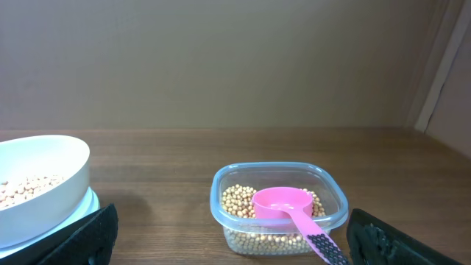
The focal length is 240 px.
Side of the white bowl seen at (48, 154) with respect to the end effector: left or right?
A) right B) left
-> B)
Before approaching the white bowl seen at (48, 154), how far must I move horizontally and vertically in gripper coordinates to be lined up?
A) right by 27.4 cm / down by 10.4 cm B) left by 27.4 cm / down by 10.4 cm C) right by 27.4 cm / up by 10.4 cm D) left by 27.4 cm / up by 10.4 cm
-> B)
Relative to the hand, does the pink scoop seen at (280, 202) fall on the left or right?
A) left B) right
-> B)
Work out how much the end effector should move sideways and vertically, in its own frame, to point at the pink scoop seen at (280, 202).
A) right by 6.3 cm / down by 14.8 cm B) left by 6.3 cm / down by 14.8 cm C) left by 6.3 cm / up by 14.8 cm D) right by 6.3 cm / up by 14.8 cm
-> A)
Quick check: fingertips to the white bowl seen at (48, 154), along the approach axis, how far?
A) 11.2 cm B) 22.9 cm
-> B)
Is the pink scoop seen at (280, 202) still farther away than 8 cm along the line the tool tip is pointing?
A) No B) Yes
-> B)
